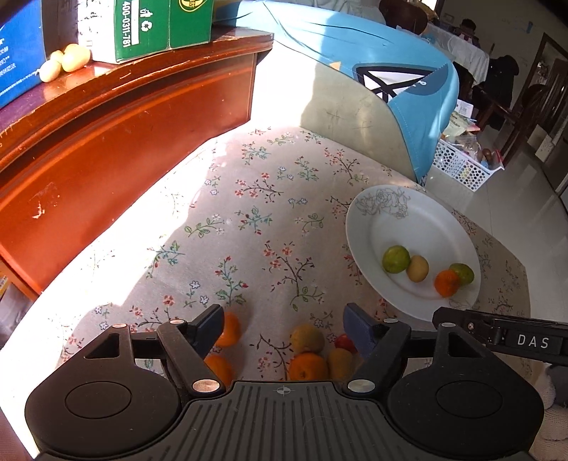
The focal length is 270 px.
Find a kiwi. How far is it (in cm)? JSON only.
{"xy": [307, 339], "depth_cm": 20.8}
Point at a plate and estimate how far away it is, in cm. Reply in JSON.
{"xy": [408, 220], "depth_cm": 33.5}
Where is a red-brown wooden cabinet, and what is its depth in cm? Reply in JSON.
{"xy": [106, 142], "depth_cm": 21.4}
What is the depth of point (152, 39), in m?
0.171
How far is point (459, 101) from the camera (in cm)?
104.8
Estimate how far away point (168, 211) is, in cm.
29.3
